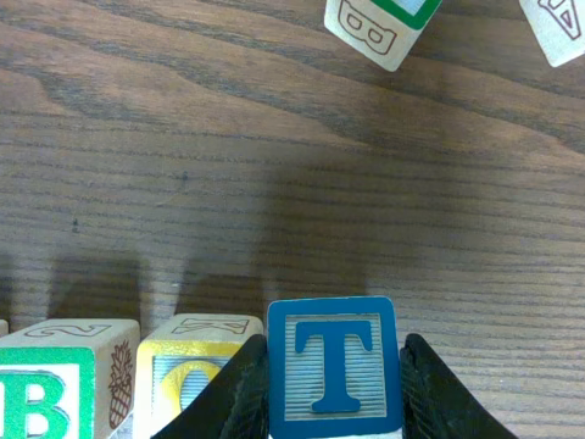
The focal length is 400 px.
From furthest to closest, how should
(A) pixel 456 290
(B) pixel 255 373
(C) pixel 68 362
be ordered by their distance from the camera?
1. (A) pixel 456 290
2. (C) pixel 68 362
3. (B) pixel 255 373

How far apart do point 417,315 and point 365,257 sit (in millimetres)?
27

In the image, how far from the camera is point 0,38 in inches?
5.38

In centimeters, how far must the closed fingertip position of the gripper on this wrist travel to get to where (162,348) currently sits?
4.2

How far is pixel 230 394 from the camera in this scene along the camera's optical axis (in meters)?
0.07

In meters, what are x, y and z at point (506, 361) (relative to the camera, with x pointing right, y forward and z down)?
(0.077, 0.135, 0.051)

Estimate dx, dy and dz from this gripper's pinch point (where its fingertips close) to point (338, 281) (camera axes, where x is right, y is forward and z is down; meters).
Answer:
(0.008, 0.040, -0.013)

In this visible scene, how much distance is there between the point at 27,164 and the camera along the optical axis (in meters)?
0.14

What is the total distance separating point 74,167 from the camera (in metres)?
0.14

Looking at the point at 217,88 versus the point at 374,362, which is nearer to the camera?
the point at 374,362

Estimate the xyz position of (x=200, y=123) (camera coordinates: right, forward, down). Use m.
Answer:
(-0.030, 0.136, -0.032)

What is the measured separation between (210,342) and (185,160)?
0.06 meters

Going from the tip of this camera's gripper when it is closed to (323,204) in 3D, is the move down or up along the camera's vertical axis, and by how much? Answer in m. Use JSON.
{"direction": "up", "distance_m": 0.039}

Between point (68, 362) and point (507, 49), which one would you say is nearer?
point (68, 362)

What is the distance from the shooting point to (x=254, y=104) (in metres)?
0.14

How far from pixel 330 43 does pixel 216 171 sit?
0.06m

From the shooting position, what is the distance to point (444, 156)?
0.14 m

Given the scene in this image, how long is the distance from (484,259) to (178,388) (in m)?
0.11

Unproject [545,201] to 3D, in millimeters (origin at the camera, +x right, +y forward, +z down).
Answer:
(92, 135, -6)

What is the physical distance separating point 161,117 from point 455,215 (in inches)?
4.17

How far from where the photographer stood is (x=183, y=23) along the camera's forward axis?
0.14m

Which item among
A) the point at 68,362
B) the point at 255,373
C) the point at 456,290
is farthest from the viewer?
the point at 456,290

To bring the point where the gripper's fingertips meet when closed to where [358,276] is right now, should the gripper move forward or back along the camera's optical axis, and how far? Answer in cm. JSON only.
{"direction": "forward", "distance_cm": 4.0}

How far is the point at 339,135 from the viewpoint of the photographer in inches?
5.34

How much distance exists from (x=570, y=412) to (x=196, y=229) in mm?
149

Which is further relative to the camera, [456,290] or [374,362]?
[456,290]

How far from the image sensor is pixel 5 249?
13.6 cm
